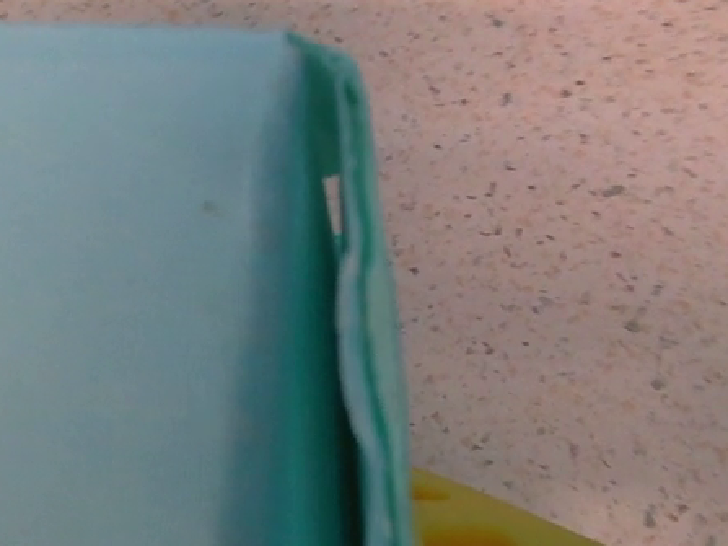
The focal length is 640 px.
If I'm looking through this camera, how far away is point column 600, row 92 in mm? Just the number. Answer: 216
Which is closer to the camera if you compare point column 526, row 43 and point column 515, row 346? Answer: point column 515, row 346
How far off is point column 627, row 246 from whoever took this picture in mm? Just the number. Answer: 198
Tell me how far it is between point column 515, row 346 and point column 678, row 79. I need it in mm. Just the number. Answer: 112
In this picture, how far from the camera is point column 658, row 479 in mm? Just the number. Answer: 176
camera to point column 678, row 79 distance pls
I need it in mm. Just the number. Answer: 218
